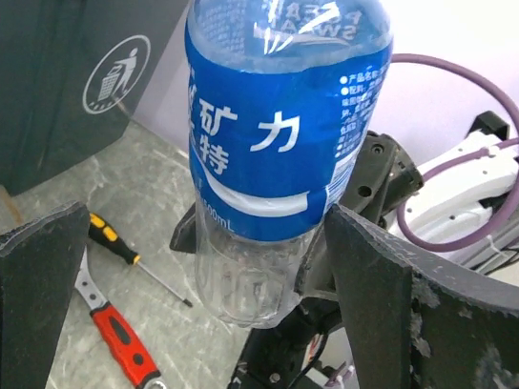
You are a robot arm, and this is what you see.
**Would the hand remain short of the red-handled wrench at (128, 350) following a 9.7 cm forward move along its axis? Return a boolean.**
False

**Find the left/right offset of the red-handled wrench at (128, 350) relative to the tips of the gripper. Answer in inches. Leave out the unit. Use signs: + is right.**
-4.0

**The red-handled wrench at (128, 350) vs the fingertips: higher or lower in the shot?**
Lower

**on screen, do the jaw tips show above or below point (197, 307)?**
Above

